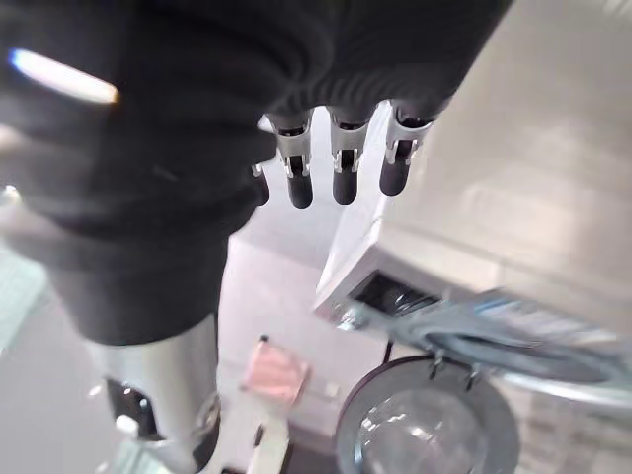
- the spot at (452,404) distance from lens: 0.625m.
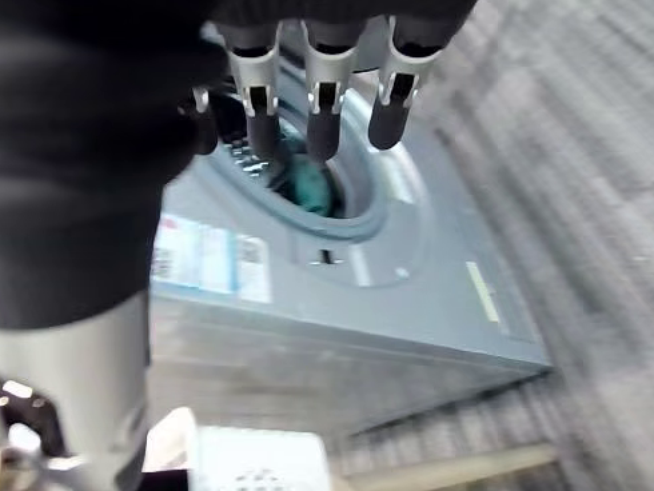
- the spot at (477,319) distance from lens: 0.604m.
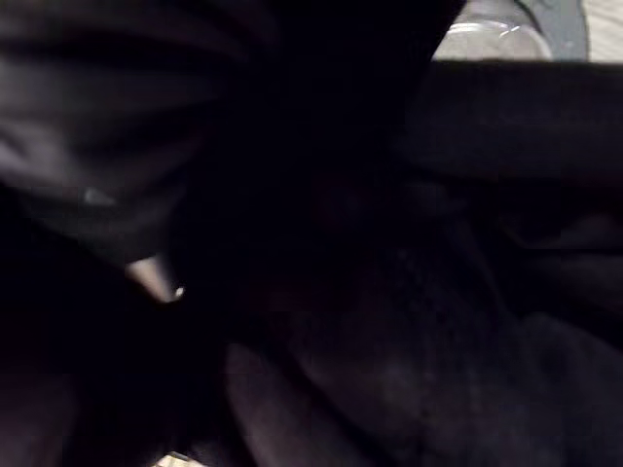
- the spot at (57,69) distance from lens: 0.044m.
